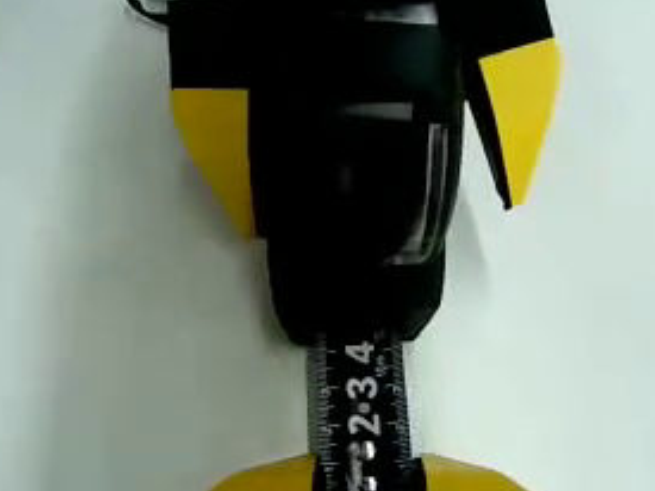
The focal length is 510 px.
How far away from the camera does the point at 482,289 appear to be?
0.152 m

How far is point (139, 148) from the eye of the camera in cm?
19.2

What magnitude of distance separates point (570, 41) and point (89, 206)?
23.5 centimetres

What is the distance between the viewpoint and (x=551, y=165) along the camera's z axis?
0.176 meters

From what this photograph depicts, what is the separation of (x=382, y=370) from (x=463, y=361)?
29 millimetres

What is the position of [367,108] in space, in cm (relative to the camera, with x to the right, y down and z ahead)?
(0.7, -2.5, 9.1)

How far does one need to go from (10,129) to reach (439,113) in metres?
0.213

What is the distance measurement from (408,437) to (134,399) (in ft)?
0.265

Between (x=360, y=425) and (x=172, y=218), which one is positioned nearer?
(x=360, y=425)

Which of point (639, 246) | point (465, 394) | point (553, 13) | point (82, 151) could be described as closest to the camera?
point (465, 394)

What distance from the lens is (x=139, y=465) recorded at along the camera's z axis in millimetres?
129

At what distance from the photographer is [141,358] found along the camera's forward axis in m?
0.146

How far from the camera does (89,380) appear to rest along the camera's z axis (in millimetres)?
143

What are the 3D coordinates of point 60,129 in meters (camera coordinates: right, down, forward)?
(-0.122, -0.051, 0.202)

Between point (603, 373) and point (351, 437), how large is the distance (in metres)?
0.080

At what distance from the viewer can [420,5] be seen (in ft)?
0.308

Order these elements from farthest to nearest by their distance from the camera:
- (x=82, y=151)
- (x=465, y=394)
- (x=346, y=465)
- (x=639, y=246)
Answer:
(x=82, y=151), (x=639, y=246), (x=465, y=394), (x=346, y=465)

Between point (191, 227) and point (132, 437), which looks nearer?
point (132, 437)

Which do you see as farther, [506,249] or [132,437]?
[506,249]

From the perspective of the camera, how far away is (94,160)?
0.625 ft

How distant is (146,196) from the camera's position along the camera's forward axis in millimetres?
178

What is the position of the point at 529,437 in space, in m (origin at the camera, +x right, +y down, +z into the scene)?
(0.056, 0.055, 0.127)

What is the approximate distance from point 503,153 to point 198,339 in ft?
0.336
